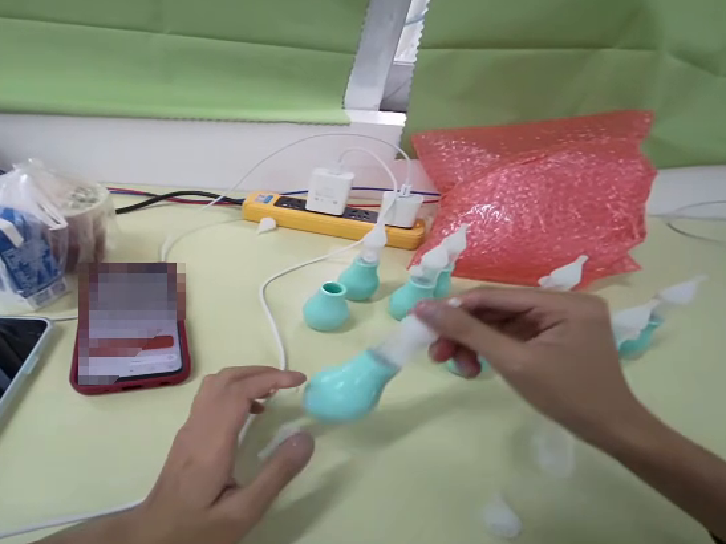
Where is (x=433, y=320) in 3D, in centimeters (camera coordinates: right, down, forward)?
(3.0, 2.9, 19.8)

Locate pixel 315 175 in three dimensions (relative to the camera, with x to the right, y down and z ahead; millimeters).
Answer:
(-53, -139, 463)

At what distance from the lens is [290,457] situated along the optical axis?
18.4cm

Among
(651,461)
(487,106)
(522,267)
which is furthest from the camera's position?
(487,106)

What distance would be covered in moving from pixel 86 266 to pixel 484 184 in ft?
1.321

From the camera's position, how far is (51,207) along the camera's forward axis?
0.274 m

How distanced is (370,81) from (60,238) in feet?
1.526

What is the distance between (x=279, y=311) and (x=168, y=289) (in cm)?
10.3

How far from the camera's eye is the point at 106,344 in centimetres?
28.2

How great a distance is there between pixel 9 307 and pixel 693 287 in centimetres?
52.9

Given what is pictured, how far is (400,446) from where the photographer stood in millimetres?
278

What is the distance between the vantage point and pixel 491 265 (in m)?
0.467

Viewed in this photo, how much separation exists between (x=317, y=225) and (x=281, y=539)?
38.7 centimetres

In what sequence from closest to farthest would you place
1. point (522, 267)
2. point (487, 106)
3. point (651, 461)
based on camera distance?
point (651, 461) < point (522, 267) < point (487, 106)

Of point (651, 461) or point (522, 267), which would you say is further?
point (522, 267)

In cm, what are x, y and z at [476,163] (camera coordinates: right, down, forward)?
(11.9, -15.7, 50.2)

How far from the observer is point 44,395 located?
244mm

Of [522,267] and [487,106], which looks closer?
[522,267]

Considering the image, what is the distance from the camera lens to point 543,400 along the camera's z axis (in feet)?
0.608

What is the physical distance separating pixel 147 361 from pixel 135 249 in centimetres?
19.4

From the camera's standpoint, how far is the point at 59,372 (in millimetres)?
259

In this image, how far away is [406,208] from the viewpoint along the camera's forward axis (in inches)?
19.26
